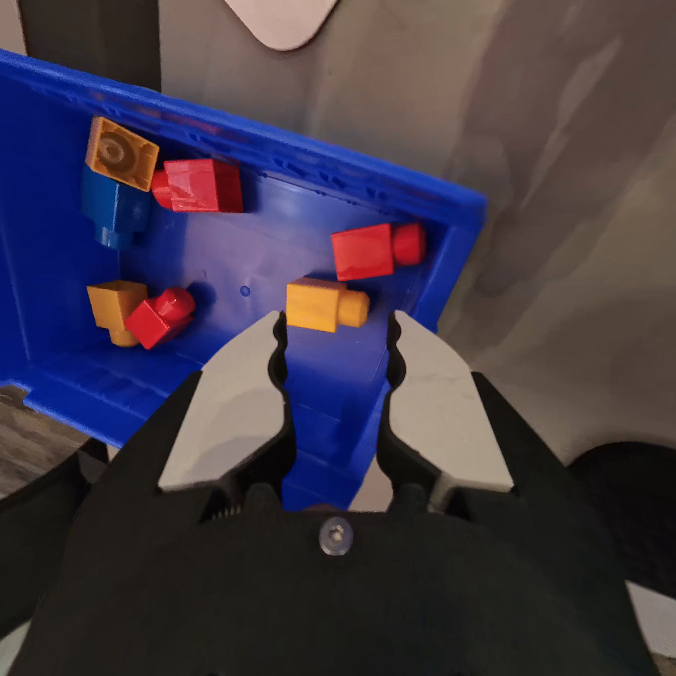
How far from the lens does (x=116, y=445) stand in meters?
0.202

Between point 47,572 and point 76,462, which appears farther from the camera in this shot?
point 47,572

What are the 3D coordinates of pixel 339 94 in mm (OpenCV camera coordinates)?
(1, -157, 183)

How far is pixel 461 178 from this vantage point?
183mm

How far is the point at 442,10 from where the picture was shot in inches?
6.20

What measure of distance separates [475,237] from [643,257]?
0.118 meters

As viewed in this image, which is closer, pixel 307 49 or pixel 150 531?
pixel 150 531

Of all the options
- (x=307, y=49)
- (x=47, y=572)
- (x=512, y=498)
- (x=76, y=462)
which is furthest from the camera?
(x=47, y=572)

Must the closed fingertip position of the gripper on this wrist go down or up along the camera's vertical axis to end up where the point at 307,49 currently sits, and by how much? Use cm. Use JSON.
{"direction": "up", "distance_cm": 17.1}

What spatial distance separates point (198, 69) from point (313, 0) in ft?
0.291

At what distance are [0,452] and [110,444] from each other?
2880 mm

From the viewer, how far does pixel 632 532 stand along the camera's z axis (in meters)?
0.219

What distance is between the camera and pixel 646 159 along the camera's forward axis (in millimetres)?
159

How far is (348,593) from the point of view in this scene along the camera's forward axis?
0.043 m

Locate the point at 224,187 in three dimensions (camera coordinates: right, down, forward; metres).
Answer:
(-0.078, -0.103, 0.195)

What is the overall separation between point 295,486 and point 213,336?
0.512 feet

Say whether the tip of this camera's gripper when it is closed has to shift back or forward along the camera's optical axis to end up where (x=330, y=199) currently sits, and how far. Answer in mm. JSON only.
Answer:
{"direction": "forward", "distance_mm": 60}

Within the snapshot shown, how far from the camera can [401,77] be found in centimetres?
17.2

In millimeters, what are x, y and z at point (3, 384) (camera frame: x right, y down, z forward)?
(-257, 36, 218)

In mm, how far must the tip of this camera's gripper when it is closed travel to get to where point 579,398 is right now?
202

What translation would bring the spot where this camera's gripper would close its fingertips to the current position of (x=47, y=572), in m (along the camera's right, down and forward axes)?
(-0.761, 0.624, 0.600)

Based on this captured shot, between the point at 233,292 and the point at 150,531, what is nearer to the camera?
the point at 150,531

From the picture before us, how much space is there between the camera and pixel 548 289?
19.3 centimetres

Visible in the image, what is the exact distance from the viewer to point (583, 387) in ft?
0.688

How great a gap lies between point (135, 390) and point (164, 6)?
275 mm

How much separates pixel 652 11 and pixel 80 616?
297mm

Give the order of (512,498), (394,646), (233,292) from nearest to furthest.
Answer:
1. (394,646)
2. (512,498)
3. (233,292)
